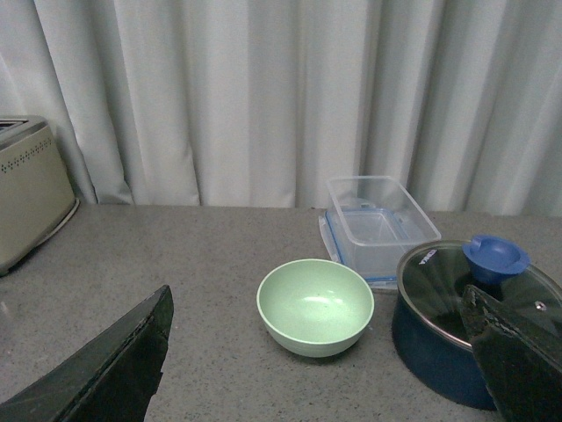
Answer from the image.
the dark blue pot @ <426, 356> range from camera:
352 millimeters
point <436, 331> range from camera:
319 millimeters
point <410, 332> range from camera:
369 millimeters
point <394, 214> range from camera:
647 millimeters
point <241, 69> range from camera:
565 millimeters
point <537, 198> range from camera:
684 millimeters
